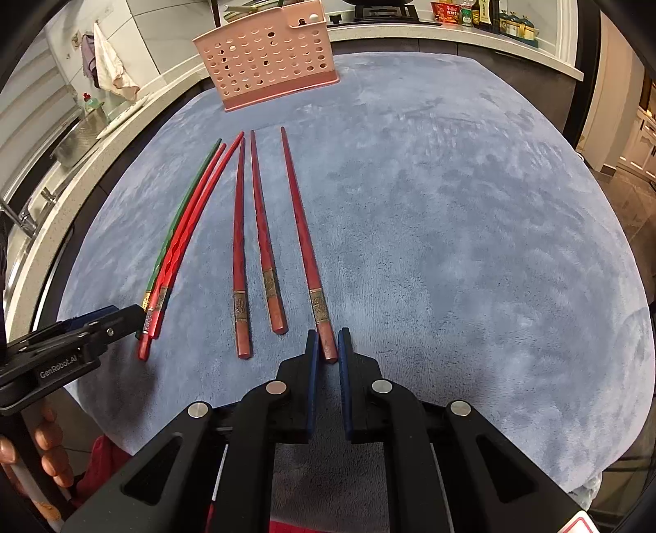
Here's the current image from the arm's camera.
How far is point (354,90) beyond point (397,216) as seen from the camera? Give it in millimeters. A rough figure will do. 113mm
How far is point (302,67) beyond point (357,192) as seen from the camera? Give it in millimeters. A rough figure will do. 96mm
How far is point (159,199) beyond point (243,287) as seen from the camera? Give it in millimeters. A rough figure will do. 84mm
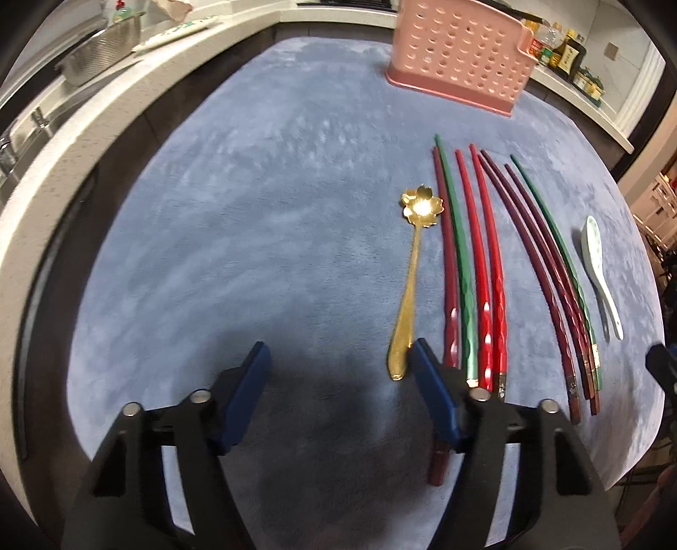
How far is point (420,158) beyond point (167,222) as seen from the camera? Give it in millimeters. A rough figure will do. 36mm
How far is point (389,169) beyond point (129,386) as seen from the camera? Give it in millimeters. A rough figure will do. 73mm
